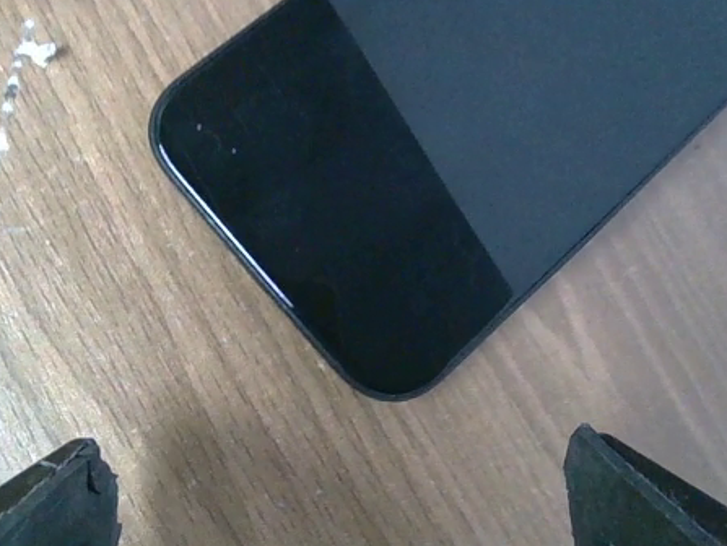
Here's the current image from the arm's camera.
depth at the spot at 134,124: 0.114 m.
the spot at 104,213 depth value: 0.111 m.
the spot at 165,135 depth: 0.108 m.
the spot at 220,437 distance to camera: 0.111 m.
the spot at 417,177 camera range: 0.116 m.
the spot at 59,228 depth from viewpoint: 0.110 m.
